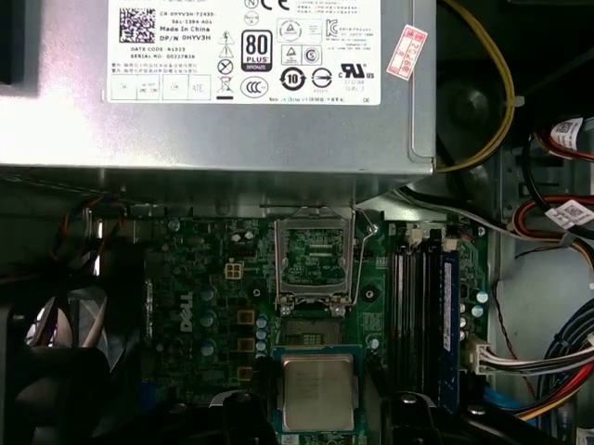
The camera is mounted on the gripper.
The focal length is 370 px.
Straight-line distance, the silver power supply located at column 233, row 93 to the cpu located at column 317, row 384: twelve centimetres.
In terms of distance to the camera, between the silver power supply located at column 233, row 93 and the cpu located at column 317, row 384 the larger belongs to the cpu.
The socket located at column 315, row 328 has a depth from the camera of twenty-four centimetres.
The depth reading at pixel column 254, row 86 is ten centimetres.
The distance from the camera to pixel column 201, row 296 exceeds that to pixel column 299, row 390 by nine centimetres.
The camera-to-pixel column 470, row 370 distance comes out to twenty-three centimetres.
